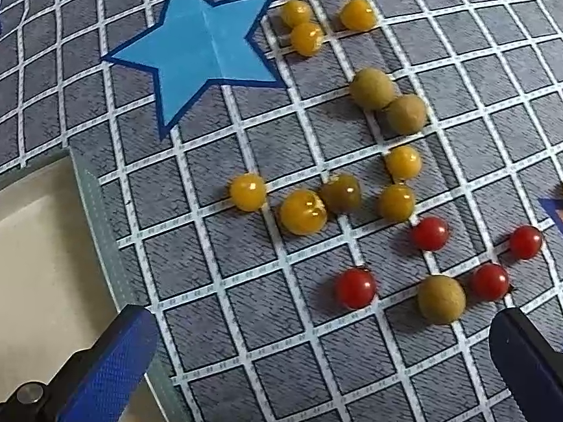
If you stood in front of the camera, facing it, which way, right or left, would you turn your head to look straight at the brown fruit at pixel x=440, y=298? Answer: left
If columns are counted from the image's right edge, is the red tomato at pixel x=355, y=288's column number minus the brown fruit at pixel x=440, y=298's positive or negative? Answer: positive
